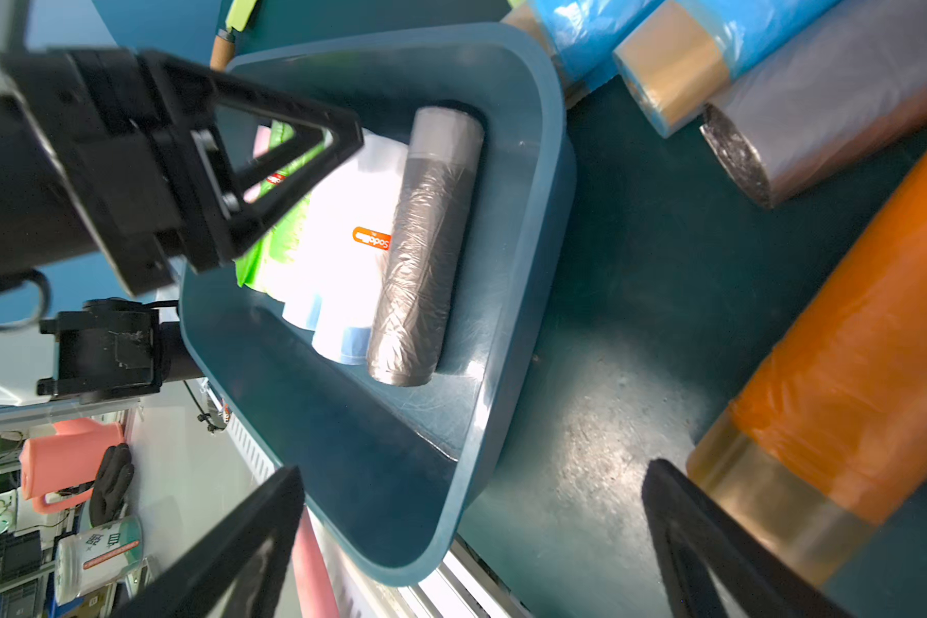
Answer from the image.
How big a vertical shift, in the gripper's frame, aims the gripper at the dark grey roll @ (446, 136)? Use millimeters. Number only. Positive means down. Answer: -75
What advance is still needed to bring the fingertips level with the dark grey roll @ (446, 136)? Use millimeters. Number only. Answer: 153
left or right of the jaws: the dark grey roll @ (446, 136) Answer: left
